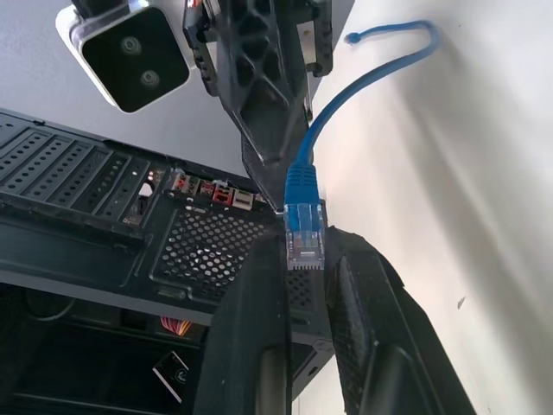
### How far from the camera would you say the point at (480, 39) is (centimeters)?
approximately 20.2 centimeters

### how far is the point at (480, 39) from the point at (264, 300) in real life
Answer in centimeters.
approximately 22.0 centimeters

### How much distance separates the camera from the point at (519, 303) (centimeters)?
approximately 13.5 centimeters

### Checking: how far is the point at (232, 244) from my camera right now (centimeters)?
approximately 31.6 centimeters

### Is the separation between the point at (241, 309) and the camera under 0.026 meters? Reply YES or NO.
NO

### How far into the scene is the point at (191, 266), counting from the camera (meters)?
approximately 0.283 meters

